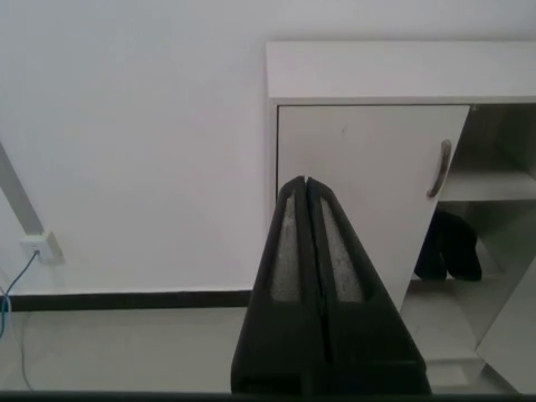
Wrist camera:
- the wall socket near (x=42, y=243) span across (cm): 8
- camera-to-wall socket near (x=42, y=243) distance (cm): 82
